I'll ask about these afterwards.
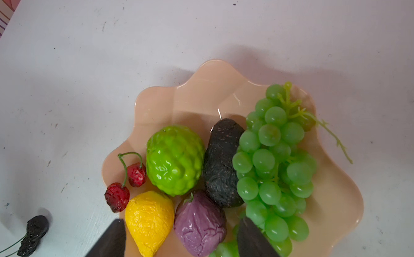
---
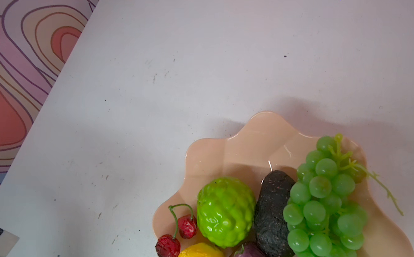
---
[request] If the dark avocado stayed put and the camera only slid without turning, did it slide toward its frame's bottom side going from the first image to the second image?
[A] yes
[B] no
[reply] B
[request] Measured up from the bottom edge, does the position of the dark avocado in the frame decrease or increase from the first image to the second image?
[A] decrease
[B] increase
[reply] A
